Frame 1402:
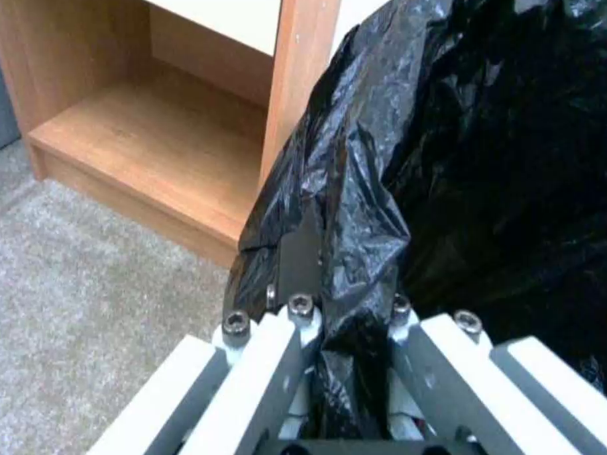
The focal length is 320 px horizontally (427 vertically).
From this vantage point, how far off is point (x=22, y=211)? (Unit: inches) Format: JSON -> {"estimate_in": 19.3}
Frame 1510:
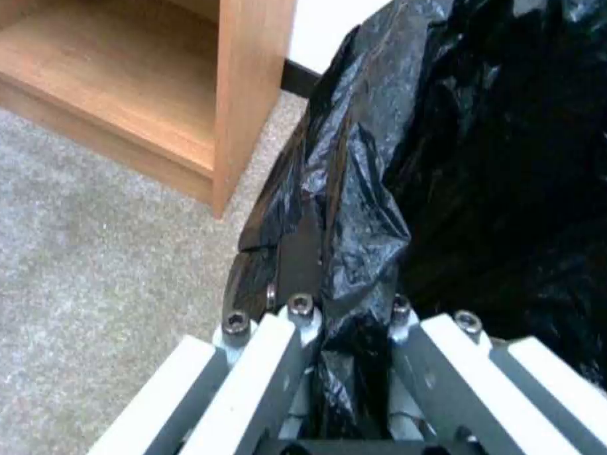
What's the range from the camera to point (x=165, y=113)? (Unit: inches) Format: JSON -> {"estimate_in": 18.6}
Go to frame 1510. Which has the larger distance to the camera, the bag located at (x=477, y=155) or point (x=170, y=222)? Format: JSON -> {"estimate": "point (x=170, y=222)"}
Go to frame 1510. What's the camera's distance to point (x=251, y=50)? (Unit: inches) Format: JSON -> {"estimate_in": 16.4}
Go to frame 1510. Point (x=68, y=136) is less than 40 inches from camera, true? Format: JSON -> {"estimate": true}
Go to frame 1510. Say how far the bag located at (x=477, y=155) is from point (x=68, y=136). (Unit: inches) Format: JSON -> {"estimate_in": 22.1}
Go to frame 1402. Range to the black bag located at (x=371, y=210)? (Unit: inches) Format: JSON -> {"estimate_in": 4.2}
